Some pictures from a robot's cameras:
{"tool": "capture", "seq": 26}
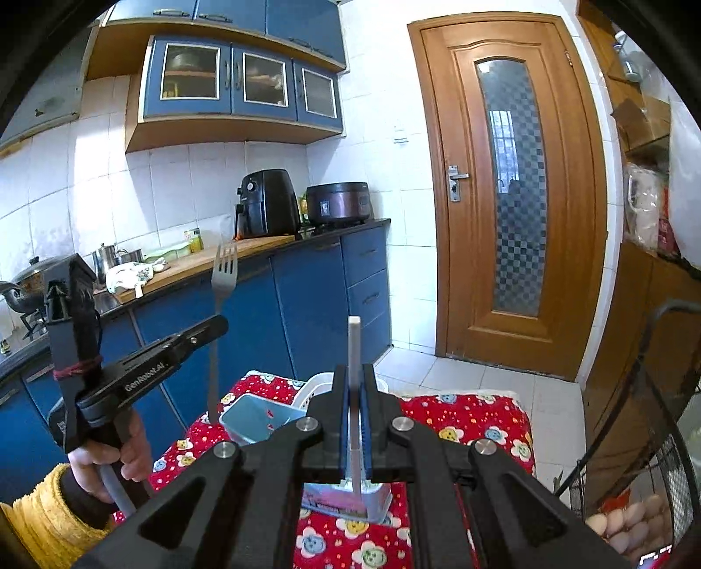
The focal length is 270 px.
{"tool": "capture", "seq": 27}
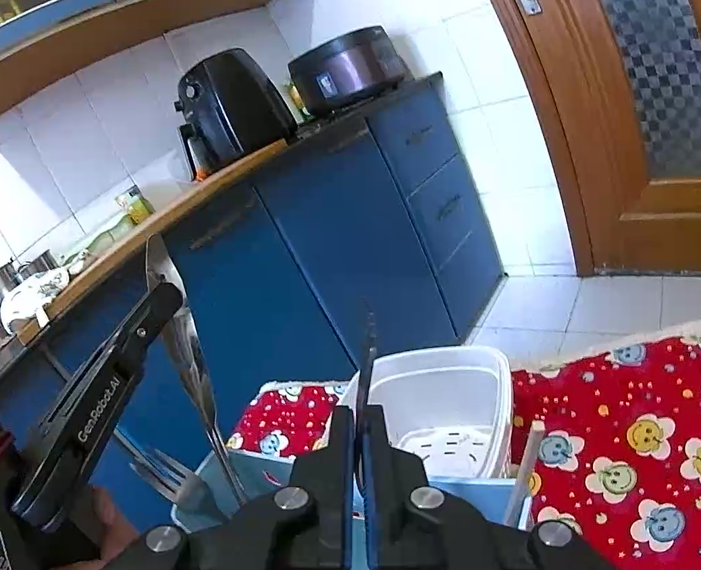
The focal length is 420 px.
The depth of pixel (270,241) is 78 cm.
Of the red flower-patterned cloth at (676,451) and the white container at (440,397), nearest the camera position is the red flower-patterned cloth.
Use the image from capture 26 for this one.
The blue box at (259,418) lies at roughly 32 cm from the camera.
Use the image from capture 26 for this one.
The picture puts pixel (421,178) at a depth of 121 cm.
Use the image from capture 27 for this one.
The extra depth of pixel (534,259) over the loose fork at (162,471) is 119 cm.
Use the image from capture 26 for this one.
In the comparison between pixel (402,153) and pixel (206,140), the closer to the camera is pixel (206,140).
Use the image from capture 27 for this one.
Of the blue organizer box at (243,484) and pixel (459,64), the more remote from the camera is pixel (459,64).
